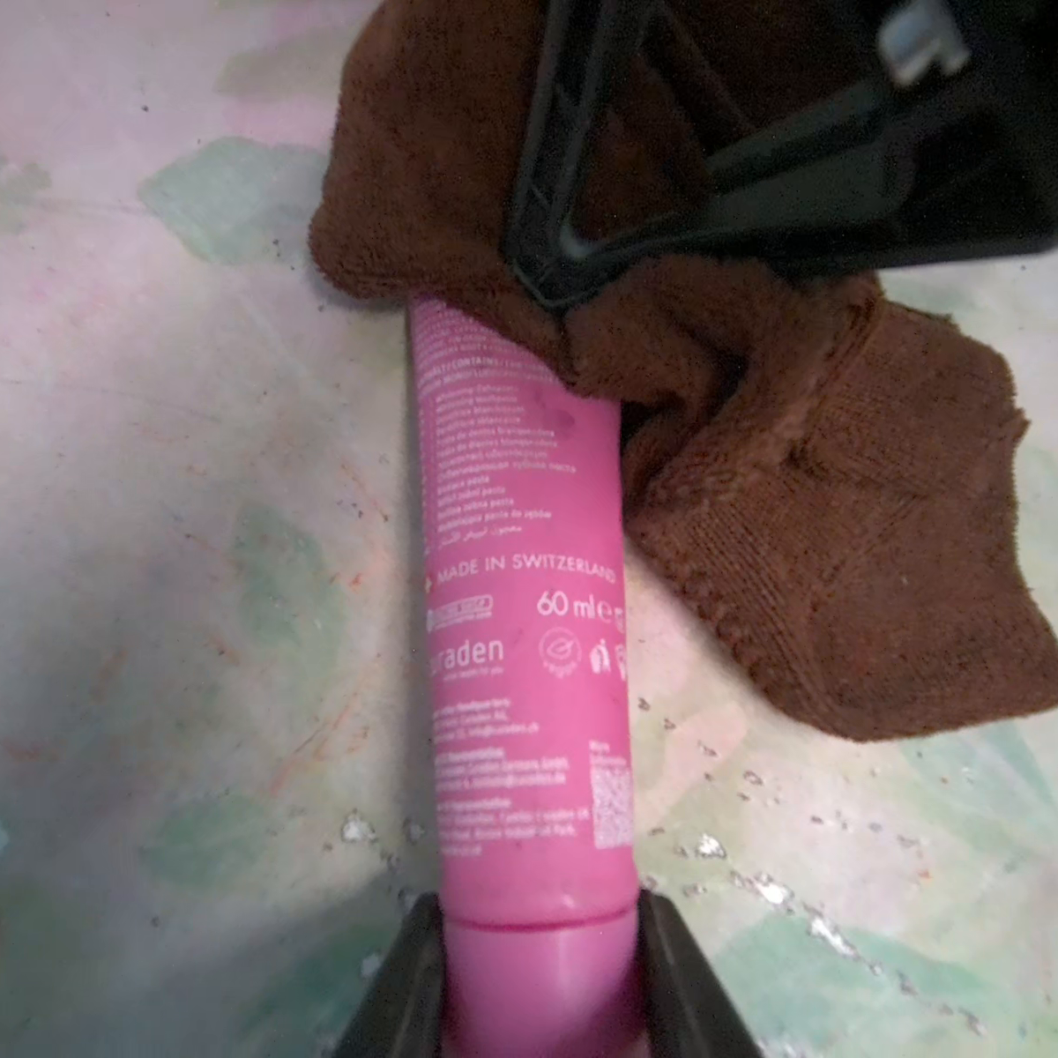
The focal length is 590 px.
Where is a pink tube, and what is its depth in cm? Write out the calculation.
Location: (516, 443)
Opposite edges: (430, 682), (624, 672)
Apparent span = sqrt((624 - 430)**2 + (682 - 672)**2) = 194 px
True span ~ 3.0 cm
Depth = focal length * true span / apparent span = 590 * 3.0 / 194 = 9.1 cm
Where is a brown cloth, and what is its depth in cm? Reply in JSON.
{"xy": [821, 420], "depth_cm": 10.9}
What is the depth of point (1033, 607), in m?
0.115
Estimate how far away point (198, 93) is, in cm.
12.9
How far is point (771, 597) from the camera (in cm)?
10.7
